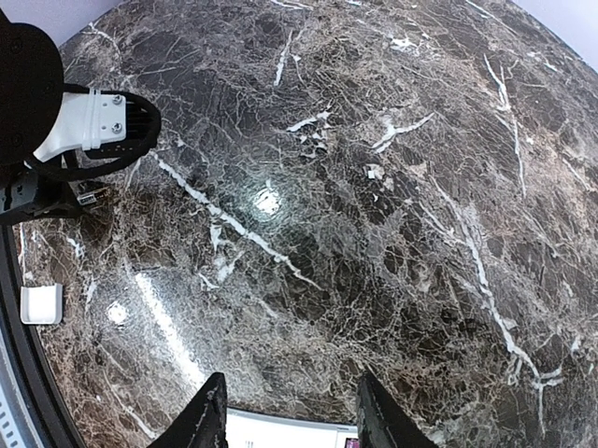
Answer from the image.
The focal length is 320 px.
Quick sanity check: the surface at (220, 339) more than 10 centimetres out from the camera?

Yes.

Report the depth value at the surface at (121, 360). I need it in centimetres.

21.1

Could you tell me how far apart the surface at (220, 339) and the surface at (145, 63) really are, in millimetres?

311

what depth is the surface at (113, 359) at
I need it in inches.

8.3

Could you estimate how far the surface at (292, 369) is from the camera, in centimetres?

19.9

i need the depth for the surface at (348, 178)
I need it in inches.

9.4

